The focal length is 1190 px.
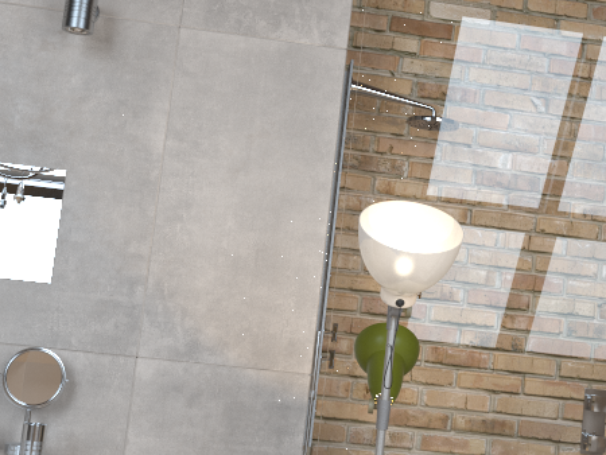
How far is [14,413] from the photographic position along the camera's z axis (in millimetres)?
3973

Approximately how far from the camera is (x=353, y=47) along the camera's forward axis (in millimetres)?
4596

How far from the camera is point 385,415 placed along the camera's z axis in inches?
120

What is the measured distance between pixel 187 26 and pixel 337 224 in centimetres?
94

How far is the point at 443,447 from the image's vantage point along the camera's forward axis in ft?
11.2

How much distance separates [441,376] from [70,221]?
1.39m

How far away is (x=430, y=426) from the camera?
11.2 feet

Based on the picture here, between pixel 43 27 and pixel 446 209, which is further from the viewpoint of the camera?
pixel 43 27

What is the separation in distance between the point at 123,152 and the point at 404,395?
1.33 meters

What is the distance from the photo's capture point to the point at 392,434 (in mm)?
3403

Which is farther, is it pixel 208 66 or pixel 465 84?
pixel 208 66

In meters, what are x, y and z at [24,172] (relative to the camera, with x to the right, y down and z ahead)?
(-0.92, -0.18, 4.05)

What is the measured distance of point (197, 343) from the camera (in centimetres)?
403

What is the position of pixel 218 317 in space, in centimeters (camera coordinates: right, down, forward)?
(-28, 30, 404)

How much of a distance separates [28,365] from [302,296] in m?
0.91

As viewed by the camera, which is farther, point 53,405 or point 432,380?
point 53,405

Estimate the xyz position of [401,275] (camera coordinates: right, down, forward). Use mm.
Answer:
(238, 115, 2859)

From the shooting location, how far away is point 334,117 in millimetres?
4126

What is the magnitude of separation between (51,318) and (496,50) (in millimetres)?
1695

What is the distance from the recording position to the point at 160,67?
4.11m

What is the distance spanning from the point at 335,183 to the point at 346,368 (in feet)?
3.40
